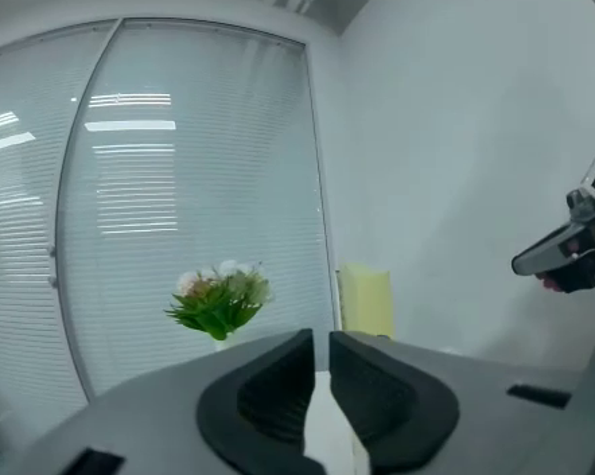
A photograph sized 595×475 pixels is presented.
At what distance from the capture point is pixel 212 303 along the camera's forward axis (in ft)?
1.29

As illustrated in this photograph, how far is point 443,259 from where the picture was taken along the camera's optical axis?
2.269 ft

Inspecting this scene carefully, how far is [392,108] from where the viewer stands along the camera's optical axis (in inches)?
34.56

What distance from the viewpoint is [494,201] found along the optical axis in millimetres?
509

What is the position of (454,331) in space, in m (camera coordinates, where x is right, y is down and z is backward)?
(0.616, 0.386, -0.628)

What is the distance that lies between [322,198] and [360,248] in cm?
31.1

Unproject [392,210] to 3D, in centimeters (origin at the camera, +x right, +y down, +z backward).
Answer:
(46.4, -13.4, -92.3)

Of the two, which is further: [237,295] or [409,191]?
[409,191]

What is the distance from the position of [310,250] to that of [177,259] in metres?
0.54

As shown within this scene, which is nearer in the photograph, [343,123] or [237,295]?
[237,295]

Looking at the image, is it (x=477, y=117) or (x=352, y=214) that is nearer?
(x=477, y=117)

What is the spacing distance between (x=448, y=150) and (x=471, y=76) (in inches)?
13.42

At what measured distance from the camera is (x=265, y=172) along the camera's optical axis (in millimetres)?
869

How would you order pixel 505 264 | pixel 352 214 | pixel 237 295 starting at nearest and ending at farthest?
pixel 237 295, pixel 505 264, pixel 352 214

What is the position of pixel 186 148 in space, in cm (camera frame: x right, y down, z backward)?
(-45.7, -35.6, -74.8)

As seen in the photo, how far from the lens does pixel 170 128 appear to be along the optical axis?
0.73 m

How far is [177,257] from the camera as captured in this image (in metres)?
0.70

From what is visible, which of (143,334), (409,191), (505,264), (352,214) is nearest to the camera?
(505,264)

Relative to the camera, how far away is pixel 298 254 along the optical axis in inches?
34.72

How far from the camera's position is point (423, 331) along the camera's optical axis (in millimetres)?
756

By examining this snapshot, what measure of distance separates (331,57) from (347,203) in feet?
3.57

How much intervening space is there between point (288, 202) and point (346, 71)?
3.562 ft

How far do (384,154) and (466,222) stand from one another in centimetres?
54.6
